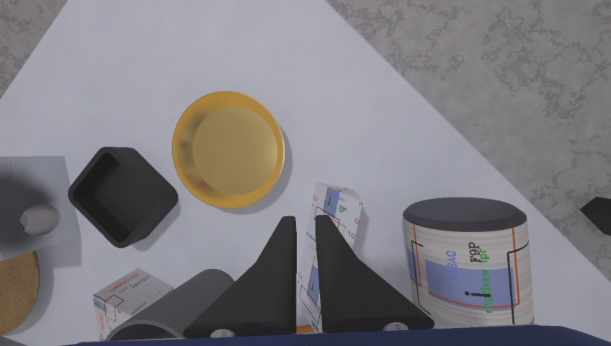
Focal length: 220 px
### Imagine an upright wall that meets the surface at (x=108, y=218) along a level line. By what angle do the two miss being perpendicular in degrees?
90

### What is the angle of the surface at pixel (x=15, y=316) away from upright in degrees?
65

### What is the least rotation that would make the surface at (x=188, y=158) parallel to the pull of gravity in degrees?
36

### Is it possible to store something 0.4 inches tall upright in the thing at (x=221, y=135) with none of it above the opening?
Yes.

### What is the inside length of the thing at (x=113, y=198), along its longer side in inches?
2.7

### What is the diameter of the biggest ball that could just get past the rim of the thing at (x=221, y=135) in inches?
4.1

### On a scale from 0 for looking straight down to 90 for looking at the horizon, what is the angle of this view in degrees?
8

